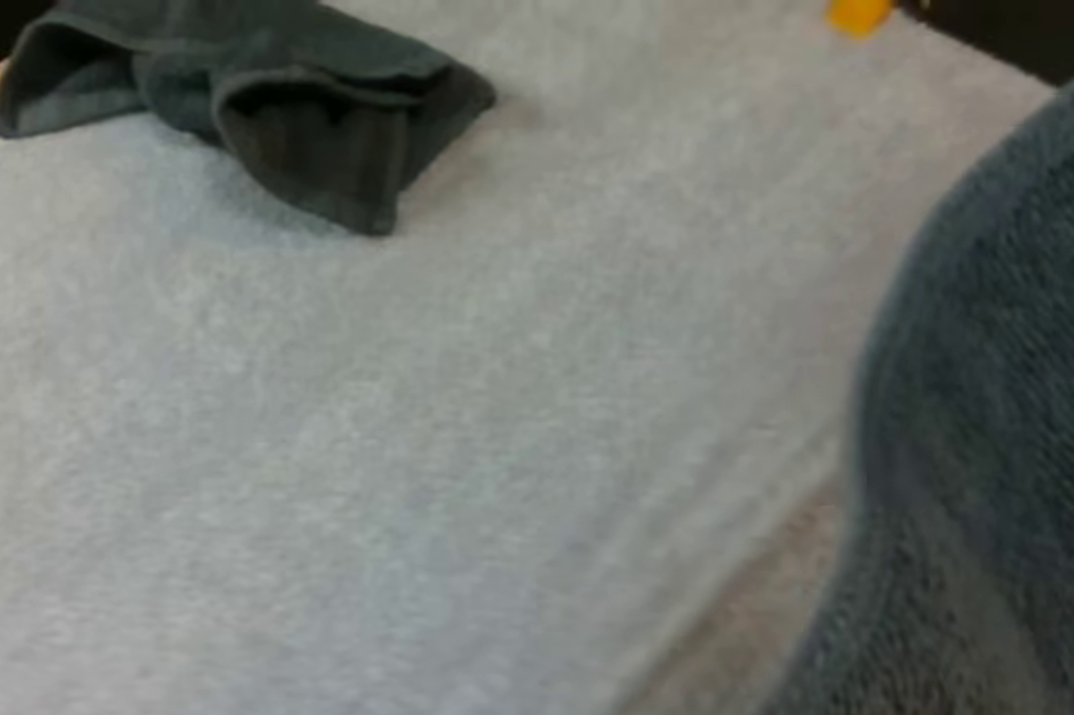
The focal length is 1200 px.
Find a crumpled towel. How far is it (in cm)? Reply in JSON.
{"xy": [257, 89], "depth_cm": 51.1}
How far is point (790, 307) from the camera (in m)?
0.505
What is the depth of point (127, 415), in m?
0.459
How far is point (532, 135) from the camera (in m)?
0.558
